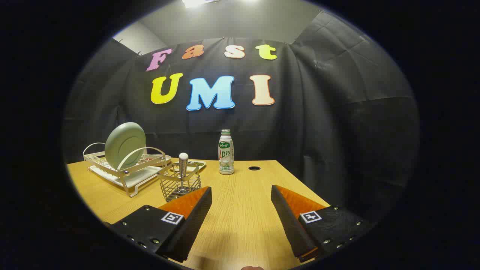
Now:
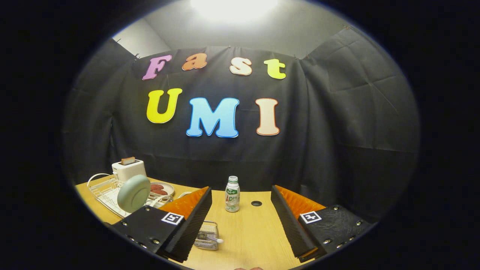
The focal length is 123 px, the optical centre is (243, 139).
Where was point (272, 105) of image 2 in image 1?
[266, 80]
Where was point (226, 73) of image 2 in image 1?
[221, 58]
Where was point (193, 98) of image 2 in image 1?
[192, 79]
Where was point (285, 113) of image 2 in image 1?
[279, 86]
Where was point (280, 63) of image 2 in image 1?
[271, 47]
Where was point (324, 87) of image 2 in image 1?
[312, 61]
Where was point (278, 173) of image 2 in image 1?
[278, 144]
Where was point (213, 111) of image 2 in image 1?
[210, 87]
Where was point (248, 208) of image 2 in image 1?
[244, 171]
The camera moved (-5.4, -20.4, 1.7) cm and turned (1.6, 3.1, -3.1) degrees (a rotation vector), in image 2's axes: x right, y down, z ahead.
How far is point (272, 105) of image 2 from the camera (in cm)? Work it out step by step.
In image 1: (266, 80)
Lens distortion: too large to triangulate
Depth ≈ 82.7 cm
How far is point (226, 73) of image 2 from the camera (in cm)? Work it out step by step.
In image 1: (221, 58)
Lens distortion: too large to triangulate
Depth ≈ 79.0 cm
